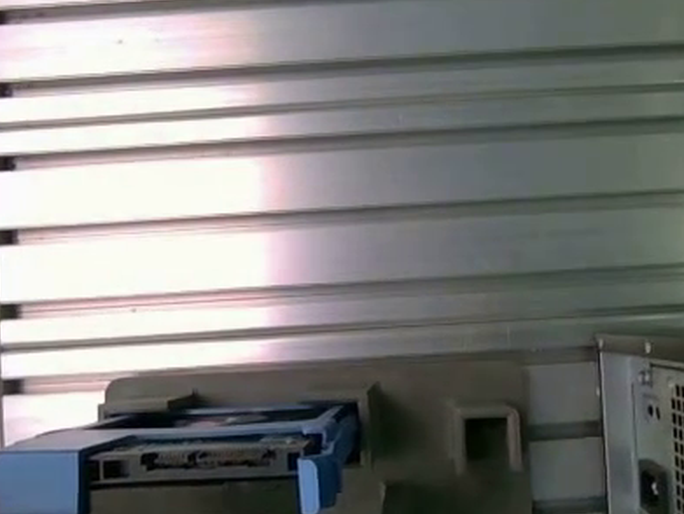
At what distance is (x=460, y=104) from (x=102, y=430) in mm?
235

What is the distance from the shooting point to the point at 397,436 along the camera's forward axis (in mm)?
350

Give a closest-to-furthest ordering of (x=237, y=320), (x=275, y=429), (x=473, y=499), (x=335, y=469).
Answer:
(x=335, y=469), (x=275, y=429), (x=473, y=499), (x=237, y=320)

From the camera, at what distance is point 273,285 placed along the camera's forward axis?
0.371m

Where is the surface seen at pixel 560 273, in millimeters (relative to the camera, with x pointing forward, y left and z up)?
(355, -115, -9)

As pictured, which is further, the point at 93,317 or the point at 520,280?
the point at 93,317

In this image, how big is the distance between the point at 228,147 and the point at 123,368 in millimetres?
129

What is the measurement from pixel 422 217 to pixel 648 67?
14.5cm

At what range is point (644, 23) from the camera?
361 millimetres

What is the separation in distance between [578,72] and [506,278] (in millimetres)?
117

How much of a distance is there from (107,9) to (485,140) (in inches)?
8.47

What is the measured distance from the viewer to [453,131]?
1.206ft

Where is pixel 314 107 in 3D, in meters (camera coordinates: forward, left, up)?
(0.377, 0.014, 0.079)

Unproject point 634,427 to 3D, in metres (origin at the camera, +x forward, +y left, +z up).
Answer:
(0.328, -0.146, -0.085)

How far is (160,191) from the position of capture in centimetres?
38.3

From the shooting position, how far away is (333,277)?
36.8 cm

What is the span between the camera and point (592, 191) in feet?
1.170

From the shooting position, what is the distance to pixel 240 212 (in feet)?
1.236

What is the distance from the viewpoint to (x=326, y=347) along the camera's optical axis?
1.197 feet

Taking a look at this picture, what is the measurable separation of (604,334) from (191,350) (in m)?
0.214

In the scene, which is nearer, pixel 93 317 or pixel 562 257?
pixel 562 257

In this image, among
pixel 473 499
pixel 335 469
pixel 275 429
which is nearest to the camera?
pixel 335 469

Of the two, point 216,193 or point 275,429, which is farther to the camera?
point 216,193
